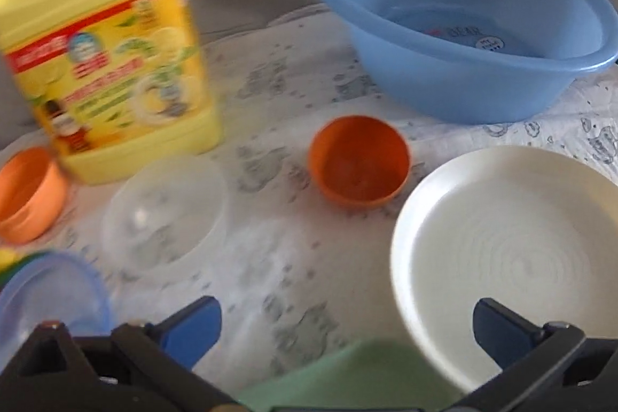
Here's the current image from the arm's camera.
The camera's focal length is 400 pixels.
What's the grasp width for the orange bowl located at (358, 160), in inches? Around 2.6 inches
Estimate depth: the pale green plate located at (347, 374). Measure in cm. Around 19.9 centimeters
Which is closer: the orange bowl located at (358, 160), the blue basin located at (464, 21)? The orange bowl
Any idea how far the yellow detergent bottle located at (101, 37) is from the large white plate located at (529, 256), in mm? Around 318 millimeters
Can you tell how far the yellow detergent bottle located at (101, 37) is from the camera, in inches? Around 8.3 inches
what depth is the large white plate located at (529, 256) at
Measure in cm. Around 23.8 centimeters
